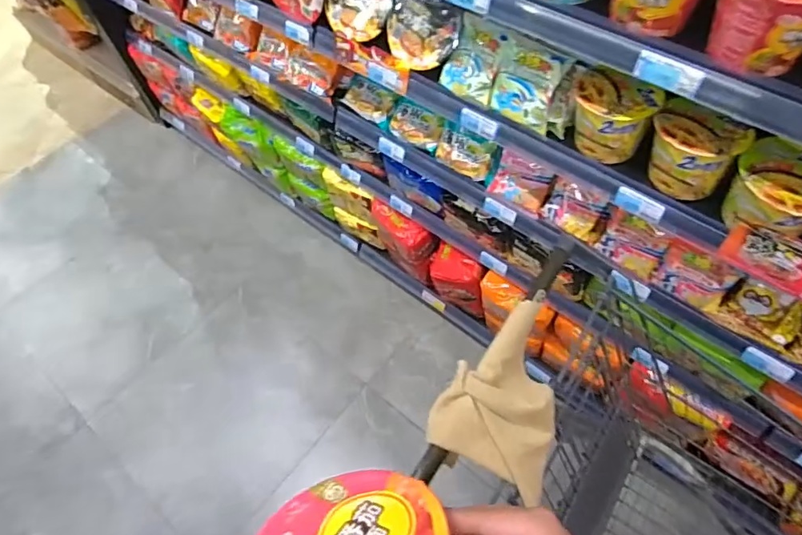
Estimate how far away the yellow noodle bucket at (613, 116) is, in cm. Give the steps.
Opposite edges: (629, 76), (594, 160)
True span ≈ 15.2 cm
Span in the image = sqrt((629 - 594)^2 + (160 - 76)^2) = 91 px
Focal length ≈ 510 px
Distance from the camera = focal length * true span / span in the image = 510 * 15.2 / 91 = 85.2 cm
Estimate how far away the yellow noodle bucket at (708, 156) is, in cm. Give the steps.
Opposite edges: (656, 113), (744, 151)
True span ≈ 14.9 cm
Span in the image = sqrt((744 - 656)^2 + (151 - 113)^2) = 96 px
Distance from the camera = focal length * true span / span in the image = 510 * 14.9 / 96 = 79.2 cm
